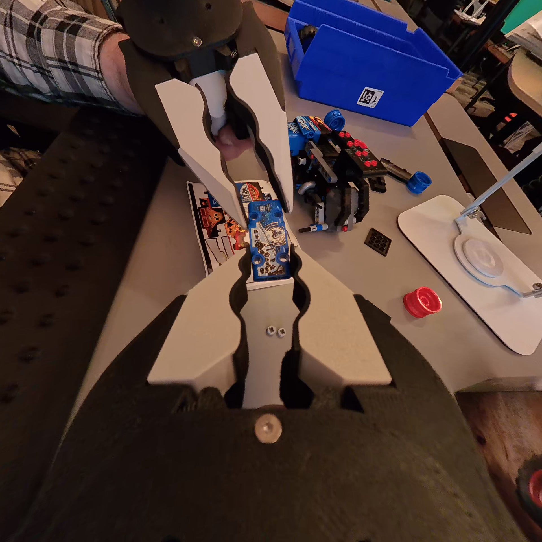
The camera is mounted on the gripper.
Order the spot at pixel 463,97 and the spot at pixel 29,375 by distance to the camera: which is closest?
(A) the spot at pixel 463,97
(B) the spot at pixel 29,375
(B) the spot at pixel 29,375
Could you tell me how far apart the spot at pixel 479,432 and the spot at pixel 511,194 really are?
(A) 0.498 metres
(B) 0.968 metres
(A) 0.498 metres
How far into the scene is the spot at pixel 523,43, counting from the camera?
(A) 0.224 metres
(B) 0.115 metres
(A) 0.224 metres
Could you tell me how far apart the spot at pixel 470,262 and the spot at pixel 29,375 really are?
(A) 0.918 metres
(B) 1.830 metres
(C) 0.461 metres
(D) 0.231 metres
(C) 0.461 metres
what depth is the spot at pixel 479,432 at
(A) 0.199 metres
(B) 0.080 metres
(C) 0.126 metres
(A) 0.199 metres
